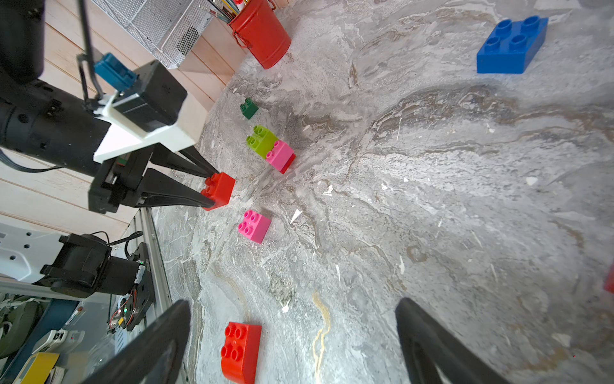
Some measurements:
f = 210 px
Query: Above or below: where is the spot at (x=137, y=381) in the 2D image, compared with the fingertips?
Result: Below.
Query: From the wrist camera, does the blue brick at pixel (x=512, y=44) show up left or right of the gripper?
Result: Right.
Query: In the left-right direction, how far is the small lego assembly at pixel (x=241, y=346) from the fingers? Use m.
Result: 0.053 meters to the left.
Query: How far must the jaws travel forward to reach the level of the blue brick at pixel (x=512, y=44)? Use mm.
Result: 136 millimeters.
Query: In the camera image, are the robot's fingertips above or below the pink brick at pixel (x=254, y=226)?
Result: Below.
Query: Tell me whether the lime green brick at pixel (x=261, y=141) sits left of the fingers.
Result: Yes.
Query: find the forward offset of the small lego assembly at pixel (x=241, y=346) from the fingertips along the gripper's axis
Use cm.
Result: 6.1 centimeters.
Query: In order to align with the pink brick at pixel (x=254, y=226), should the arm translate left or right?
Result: Left.
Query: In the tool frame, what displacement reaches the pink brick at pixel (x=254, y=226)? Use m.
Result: 0.054 meters to the left / 0.076 meters down / 0.165 meters forward.
